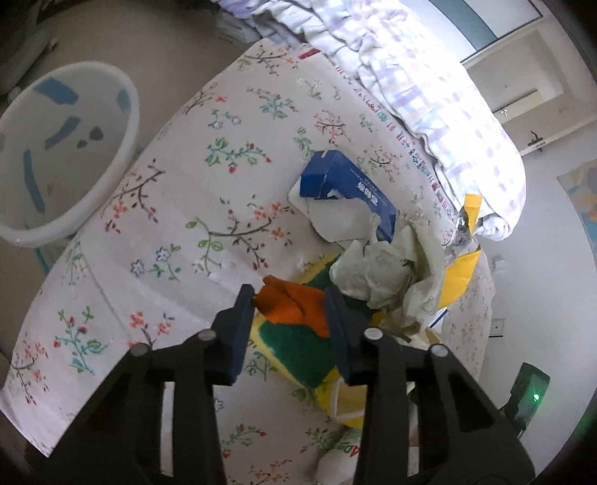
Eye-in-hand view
Q: The point at (143, 321) is how far from the dark blue carton seen at (347, 187) in cm?
A: 18.3 cm.
Q: Depth of the crumpled orange wrapper seen at (294, 306) from the viewer in cm?
A: 11.5 cm.
Q: How far does the point at (280, 203) lie from the point of view of this shot in cm?
A: 17.9 cm.
Q: Between the dark blue carton seen at (347, 187) and the point at (178, 167), which is at greater depth?
A: The dark blue carton seen at (347, 187).
Q: how far is the floral bedsheet seen at (168, 209) from the crumpled orange wrapper seen at (294, 306) in real life
(Unit: cm)
A: 9.9 cm.
Q: Which one is farther, camera-wise: the point at (395, 213) or the point at (414, 271)?
A: The point at (395, 213).
Q: Which one is more in the foreground, the point at (122, 378) or the point at (225, 411)?
A: The point at (122, 378).
Q: What's the depth to the floral bedsheet seen at (168, 209) in cm?
A: 13.3 cm.
